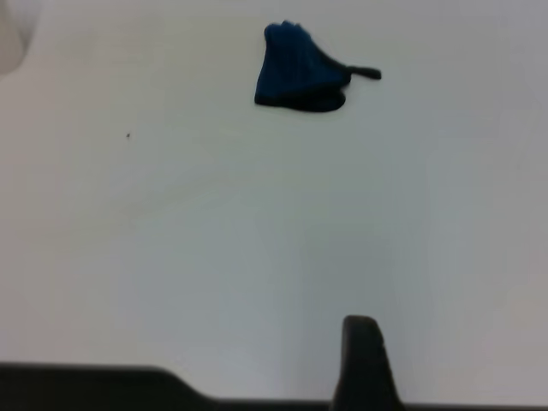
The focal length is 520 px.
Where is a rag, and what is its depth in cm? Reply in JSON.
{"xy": [294, 68], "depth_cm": 62.3}
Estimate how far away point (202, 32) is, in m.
0.665
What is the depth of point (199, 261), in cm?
51.6
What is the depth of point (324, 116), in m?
0.601
